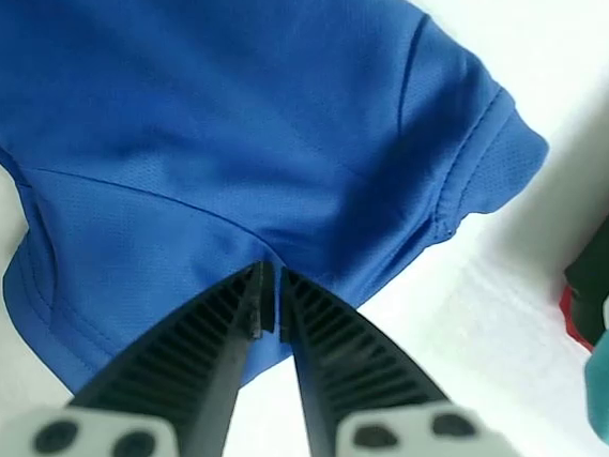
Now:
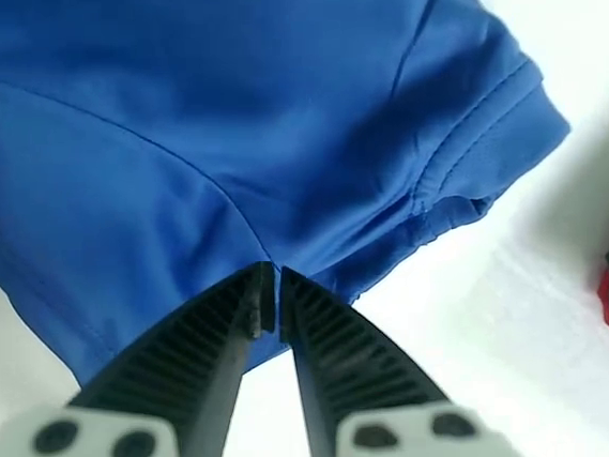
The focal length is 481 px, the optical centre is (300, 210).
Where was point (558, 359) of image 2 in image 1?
[527, 369]
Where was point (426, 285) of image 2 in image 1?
[402, 300]
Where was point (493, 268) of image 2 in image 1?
[464, 283]
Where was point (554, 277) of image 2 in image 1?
[520, 292]
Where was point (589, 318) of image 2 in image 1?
[554, 329]
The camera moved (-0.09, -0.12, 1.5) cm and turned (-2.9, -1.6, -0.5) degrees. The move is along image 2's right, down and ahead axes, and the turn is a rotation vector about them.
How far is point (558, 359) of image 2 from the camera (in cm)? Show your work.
In image 1: (527, 369)
Lens distortion: small
With the camera's turn undone = (527, 369) rotated by (2.9, 1.6, 0.5) degrees = (539, 346)
Disparity in x = 539 - 558 = -19 px
Pixels from centre = 539 - 300 = 239 px
Depth = (focal length * move right - pixels from centre * move ahead) / disparity = (481 * (-0.09) - 239 * 1.5) / (-19) = (-43.29 - 358.5) / (-19) = -401.79 / (-19) = 21.1 cm
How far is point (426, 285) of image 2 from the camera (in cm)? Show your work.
In image 1: (402, 300)
Lens distortion: small
With the camera's turn undone = (402, 300) rotated by (2.9, 1.6, 0.5) degrees = (415, 276)
Disparity in x = 415 - 426 = -11 px
Pixels from centre = 415 - 300 = 115 px
Depth = (focal length * move right - pixels from centre * move ahead) / disparity = (481 * (-0.09) - 115 * 1.5) / (-11) = (-43.29 - 172.5) / (-11) = -215.79 / (-11) = 19.6 cm
